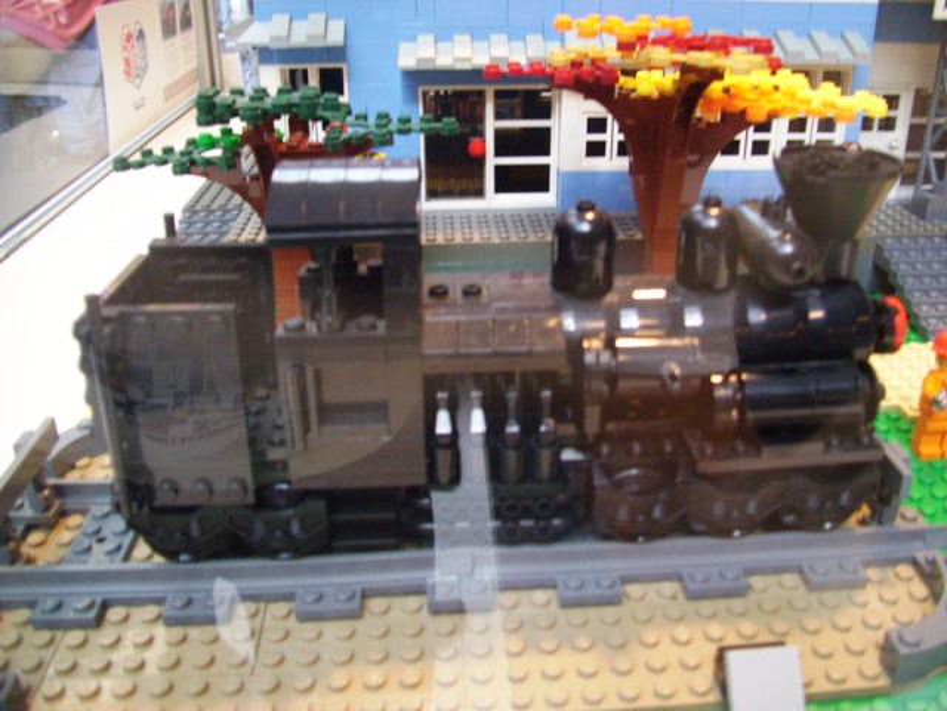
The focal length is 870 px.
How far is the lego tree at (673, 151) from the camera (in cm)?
33.8
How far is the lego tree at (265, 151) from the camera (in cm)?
33.5
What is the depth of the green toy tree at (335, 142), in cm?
33.5
